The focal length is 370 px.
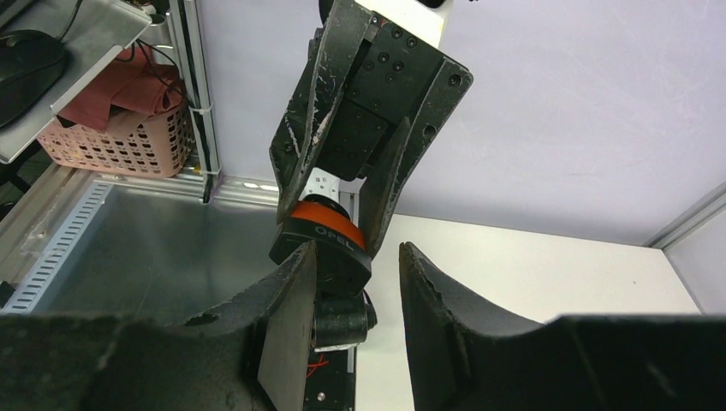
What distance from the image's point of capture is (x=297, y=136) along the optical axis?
0.218 metres

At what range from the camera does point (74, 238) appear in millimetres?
603

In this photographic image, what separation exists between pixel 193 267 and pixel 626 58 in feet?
2.458

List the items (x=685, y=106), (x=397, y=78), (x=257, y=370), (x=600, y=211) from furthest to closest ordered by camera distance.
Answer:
(x=600, y=211)
(x=685, y=106)
(x=397, y=78)
(x=257, y=370)

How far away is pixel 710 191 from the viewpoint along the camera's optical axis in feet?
2.454

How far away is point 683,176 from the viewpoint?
720 mm

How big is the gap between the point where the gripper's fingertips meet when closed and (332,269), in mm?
23

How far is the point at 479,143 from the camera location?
0.679 m

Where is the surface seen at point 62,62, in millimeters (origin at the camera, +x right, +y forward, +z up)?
(-253, 310, 122)

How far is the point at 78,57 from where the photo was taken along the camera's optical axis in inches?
12.75

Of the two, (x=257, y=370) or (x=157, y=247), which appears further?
(x=157, y=247)

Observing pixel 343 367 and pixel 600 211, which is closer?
pixel 343 367

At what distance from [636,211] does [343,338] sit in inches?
28.68

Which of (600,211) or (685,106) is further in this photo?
(600,211)

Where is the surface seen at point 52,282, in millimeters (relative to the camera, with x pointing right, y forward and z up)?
(-465, 552, -113)

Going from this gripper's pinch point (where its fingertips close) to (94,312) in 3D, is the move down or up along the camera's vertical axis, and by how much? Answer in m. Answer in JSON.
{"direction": "down", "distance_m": 0.138}

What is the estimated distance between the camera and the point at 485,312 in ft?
0.255

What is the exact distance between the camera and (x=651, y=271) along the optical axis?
78.9cm

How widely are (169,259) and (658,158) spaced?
0.899 meters

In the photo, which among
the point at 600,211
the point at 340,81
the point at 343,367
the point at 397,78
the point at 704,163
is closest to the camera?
the point at 340,81

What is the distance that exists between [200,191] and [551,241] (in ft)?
2.402

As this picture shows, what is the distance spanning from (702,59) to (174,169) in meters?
0.891

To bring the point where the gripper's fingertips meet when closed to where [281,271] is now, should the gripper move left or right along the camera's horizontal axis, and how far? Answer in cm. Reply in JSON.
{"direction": "left", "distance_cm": 2.1}

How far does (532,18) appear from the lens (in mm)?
511

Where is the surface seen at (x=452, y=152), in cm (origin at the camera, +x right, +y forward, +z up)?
(17.2, 69.8, 10.2)

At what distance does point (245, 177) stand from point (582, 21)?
0.631m

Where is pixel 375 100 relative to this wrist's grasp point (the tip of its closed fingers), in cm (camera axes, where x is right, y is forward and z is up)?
(1.0, 7.5, 8.1)
